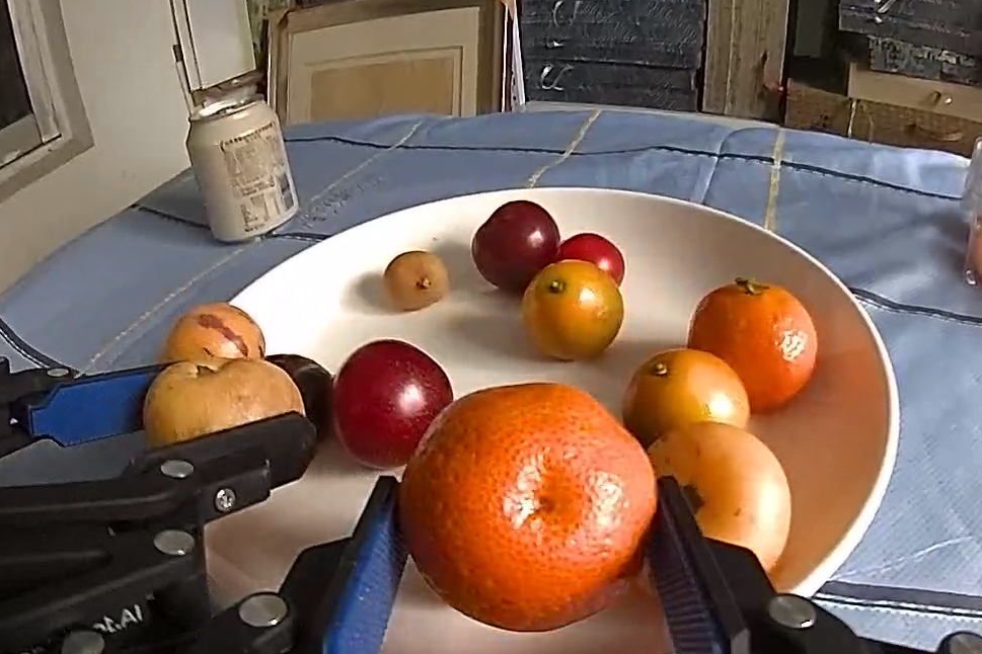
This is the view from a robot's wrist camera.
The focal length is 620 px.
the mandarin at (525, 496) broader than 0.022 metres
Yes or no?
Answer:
Yes
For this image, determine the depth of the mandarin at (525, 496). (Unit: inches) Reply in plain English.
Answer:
The camera is separated from the mandarin at (525, 496) by 3.9 inches.
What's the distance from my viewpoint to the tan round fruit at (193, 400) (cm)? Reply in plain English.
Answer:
The range from the camera to the tan round fruit at (193, 400) is 14.3 centimetres.
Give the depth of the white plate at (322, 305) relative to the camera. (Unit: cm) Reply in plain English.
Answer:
The range from the camera to the white plate at (322, 305) is 28.2 centimetres.
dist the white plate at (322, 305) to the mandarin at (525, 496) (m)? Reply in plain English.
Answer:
Measured in 3D, the distance from the white plate at (322, 305) to the mandarin at (525, 496) is 0.209 metres.
